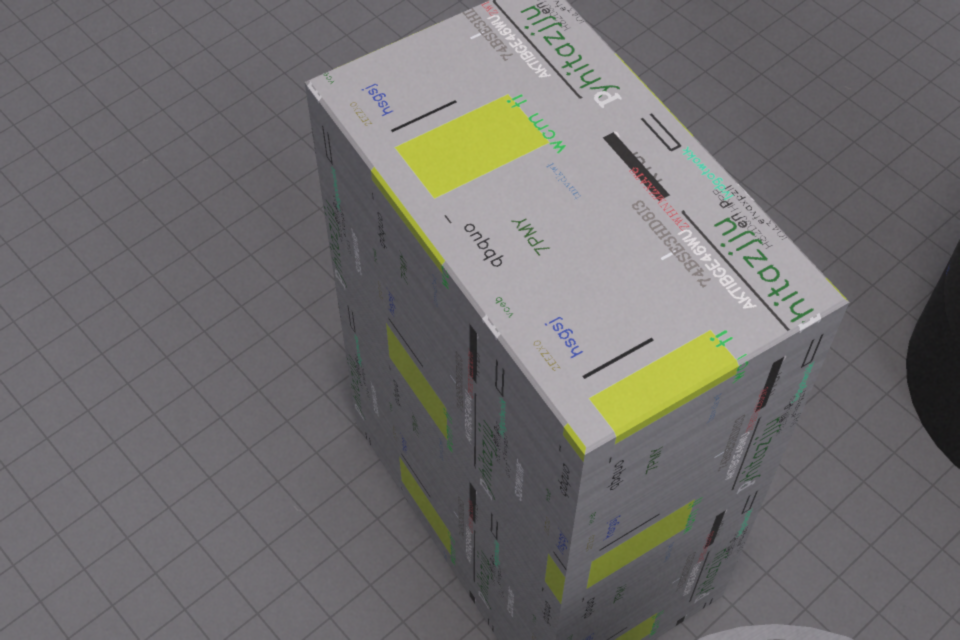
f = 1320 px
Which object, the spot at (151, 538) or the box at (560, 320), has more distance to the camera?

Measured from the camera, the farther of the spot at (151, 538) and the box at (560, 320) is the spot at (151, 538).

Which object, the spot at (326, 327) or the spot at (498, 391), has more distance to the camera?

Measured from the camera, the farther of the spot at (326, 327) and the spot at (498, 391) is the spot at (326, 327).

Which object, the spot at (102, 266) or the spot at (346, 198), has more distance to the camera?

Measured from the camera, the farther of the spot at (102, 266) and the spot at (346, 198) is the spot at (102, 266).

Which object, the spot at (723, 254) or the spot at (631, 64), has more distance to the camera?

Measured from the camera, the farther of the spot at (723, 254) and the spot at (631, 64) is the spot at (631, 64).

